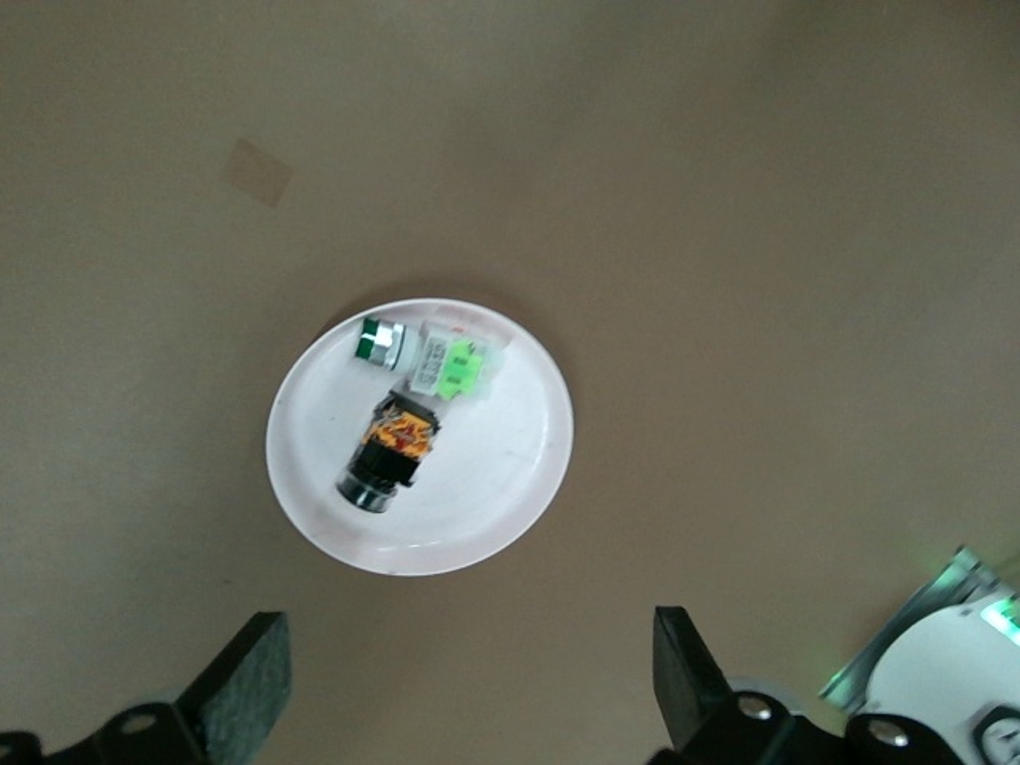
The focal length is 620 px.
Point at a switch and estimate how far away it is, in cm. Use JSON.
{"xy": [388, 455], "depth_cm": 35.9}
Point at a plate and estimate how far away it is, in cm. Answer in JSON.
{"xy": [485, 478], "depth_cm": 41.3}
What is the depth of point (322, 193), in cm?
32.9
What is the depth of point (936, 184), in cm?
42.0
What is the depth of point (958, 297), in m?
0.46
